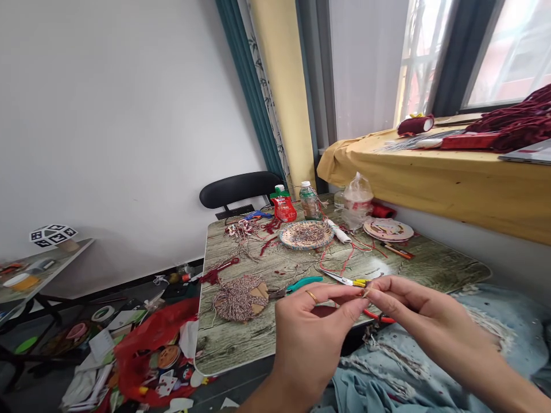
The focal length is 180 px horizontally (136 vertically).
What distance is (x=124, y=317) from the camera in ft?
3.661

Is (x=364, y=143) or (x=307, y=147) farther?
(x=307, y=147)

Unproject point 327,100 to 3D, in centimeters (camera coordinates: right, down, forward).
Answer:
(19.6, -53.2, 69.6)

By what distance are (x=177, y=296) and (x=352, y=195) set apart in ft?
4.225

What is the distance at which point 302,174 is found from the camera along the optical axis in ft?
2.908

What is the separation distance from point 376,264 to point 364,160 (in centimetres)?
42.6

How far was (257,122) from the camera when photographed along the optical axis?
2.898ft

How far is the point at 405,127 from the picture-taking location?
68.5 centimetres

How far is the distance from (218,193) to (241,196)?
0.167 m

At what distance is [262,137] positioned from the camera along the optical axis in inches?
36.56

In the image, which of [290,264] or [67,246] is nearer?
[290,264]

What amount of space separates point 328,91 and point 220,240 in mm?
853

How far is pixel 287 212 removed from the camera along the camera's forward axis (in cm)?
75.7

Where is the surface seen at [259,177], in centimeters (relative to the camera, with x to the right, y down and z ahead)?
(-9.4, -22.4, 105.2)

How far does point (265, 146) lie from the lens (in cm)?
95.8

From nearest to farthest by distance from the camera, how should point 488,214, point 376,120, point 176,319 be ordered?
point 488,214 → point 376,120 → point 176,319

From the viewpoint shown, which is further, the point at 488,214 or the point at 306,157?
the point at 306,157

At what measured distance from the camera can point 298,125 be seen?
739 millimetres

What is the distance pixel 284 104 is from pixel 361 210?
59.3cm

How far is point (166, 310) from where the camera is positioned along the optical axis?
0.881 meters

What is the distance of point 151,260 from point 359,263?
1603mm

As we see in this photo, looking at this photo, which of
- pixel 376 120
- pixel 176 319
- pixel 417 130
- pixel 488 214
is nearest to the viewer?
pixel 488 214

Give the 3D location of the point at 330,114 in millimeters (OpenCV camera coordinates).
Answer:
(214, -479, 717)
